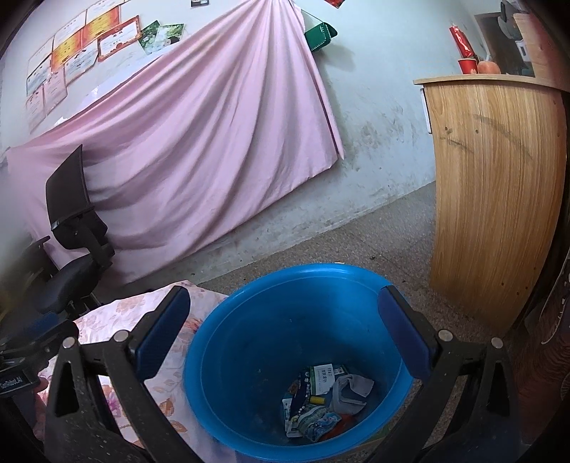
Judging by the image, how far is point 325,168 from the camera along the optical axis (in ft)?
3.529

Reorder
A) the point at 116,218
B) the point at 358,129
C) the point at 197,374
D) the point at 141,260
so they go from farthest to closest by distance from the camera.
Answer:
the point at 358,129 > the point at 141,260 > the point at 116,218 > the point at 197,374

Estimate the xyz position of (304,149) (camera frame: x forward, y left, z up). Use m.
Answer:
(1.030, -0.117, 0.380)

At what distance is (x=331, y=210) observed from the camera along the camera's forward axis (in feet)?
4.156

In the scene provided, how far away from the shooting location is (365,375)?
333 millimetres

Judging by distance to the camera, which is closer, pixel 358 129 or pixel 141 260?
pixel 141 260

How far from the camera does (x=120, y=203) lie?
0.870 meters

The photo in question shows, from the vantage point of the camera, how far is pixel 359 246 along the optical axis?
1.087 meters

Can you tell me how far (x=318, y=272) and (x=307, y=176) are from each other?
32.73 inches

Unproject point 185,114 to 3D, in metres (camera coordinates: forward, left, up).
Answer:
(0.836, 0.436, 0.511)

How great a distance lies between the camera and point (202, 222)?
101.0cm

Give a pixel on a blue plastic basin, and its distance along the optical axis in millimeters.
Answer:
(270, 342), 344 millimeters

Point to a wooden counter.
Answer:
[495, 199]

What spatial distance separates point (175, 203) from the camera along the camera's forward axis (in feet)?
3.133

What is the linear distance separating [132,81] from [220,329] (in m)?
1.118

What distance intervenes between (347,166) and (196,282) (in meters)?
1.110

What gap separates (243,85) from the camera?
2.852 feet

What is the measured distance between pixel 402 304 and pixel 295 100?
3.503 feet

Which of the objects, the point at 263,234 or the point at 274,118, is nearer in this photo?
the point at 274,118
